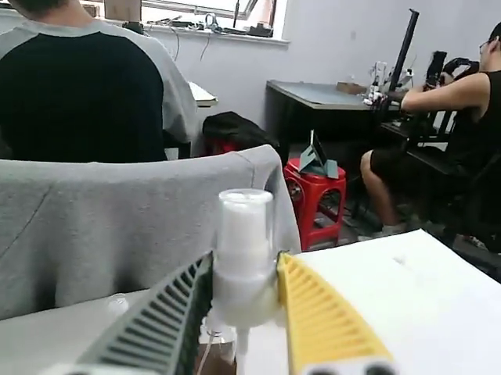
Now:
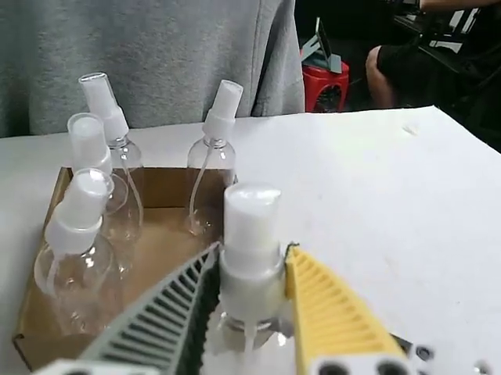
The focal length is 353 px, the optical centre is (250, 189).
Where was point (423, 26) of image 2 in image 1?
[408, 131]
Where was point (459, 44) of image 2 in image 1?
[445, 144]
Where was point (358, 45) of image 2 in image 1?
[352, 146]
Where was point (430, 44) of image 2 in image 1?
[418, 145]
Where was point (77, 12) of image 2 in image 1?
[103, 214]
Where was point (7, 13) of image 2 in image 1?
[45, 222]
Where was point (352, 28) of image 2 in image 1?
[344, 135]
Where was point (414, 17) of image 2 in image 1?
[399, 123]
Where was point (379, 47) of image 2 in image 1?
[370, 151]
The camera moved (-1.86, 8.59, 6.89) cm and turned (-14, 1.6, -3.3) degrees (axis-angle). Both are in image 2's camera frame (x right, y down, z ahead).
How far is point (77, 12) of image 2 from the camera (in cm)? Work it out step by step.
Match in image 1: (103, 214)
Lens distortion: small
With the camera's turn undone = (103, 214) rotated by (14, -1.6, 3.3) degrees = (90, 118)
Parallax in y = 118 - 12 = 106 px
Pixels from centre = 118 - 189 = -71 px
Depth = (focal length × move down - pixels from centre × move ahead) / parallax = (353 × 8.59 - (-71) × 6.89) / 106 = (3032.27 - (-489.19)) / 106 = 3521.46 / 106 = 33.2 cm
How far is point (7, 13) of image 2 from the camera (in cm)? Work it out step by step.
Match in image 1: (45, 222)
Lens distortion: small
With the camera's turn undone = (45, 222) rotated by (14, -1.6, 3.3) degrees = (30, 123)
Parallax in y = 123 - 13 = 110 px
Pixels from centre = 123 - 189 = -66 px
Depth = (focal length × move down - pixels from centre × move ahead) / parallax = (353 × 8.59 - (-66) × 6.89) / 110 = (3032.27 - (-454.74)) / 110 = 3487.01 / 110 = 31.7 cm
